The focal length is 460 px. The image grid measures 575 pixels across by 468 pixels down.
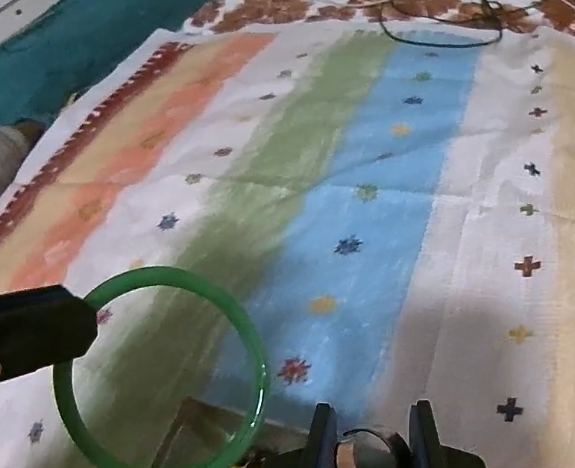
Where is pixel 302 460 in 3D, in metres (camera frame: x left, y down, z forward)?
(-0.002, 0.048, 0.090)

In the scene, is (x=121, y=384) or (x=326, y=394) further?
(x=121, y=384)

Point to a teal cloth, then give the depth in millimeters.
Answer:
(83, 39), 781 millimeters

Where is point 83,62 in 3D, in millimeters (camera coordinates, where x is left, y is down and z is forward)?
(393, -331, 767)

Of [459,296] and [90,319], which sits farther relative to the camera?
[459,296]

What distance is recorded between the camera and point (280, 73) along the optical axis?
62.9 cm

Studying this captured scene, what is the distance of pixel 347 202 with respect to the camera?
1.319 ft

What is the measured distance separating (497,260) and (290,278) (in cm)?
15.9

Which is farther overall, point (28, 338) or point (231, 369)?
point (231, 369)

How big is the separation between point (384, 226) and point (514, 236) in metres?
0.106

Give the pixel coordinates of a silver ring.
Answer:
(370, 460)

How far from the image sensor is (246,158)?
493 mm

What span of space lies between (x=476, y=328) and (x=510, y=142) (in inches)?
8.65

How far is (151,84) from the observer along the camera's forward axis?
2.435ft

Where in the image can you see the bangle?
(232, 330)

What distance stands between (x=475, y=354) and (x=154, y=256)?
0.292 meters

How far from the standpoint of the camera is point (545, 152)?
38.8 centimetres

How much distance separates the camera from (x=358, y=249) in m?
0.362

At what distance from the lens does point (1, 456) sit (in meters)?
0.298

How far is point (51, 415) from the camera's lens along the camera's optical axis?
0.313 meters
